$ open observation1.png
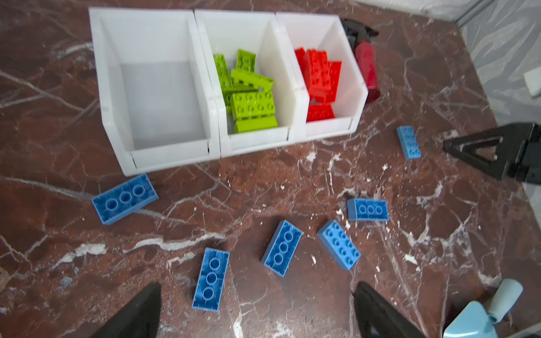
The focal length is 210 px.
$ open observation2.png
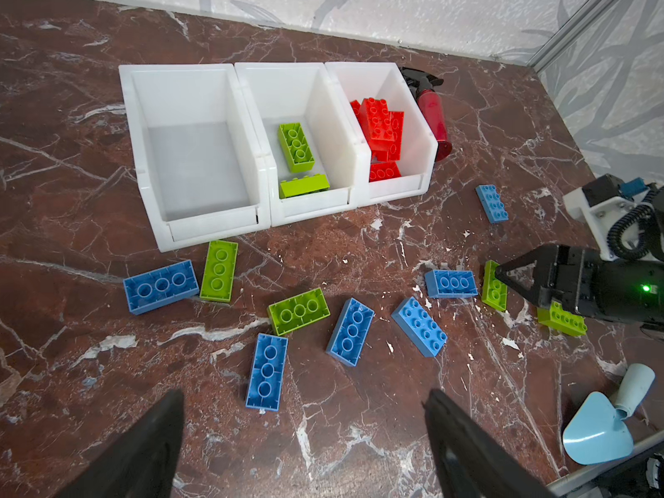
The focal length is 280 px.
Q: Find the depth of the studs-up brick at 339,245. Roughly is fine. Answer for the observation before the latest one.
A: That's 13 in.
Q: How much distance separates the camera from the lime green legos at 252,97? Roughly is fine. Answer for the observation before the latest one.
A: Estimated at 12 in.
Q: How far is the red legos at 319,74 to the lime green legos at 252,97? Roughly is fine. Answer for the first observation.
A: It comes to 4 in.
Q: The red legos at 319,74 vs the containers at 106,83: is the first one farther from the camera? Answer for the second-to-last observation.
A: Yes
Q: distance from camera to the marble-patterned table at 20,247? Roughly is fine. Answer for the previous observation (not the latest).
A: I'd estimate 9 in.
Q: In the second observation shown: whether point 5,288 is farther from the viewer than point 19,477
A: Yes
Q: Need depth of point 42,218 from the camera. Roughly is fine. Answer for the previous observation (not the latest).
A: Maybe 9 in.
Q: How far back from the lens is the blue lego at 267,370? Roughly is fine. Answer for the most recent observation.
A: Roughly 11 in.
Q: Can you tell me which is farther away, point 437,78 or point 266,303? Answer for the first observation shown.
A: It would be point 437,78.
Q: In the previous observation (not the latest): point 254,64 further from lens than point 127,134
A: Yes
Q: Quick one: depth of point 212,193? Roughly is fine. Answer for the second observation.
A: It's about 13 in away.
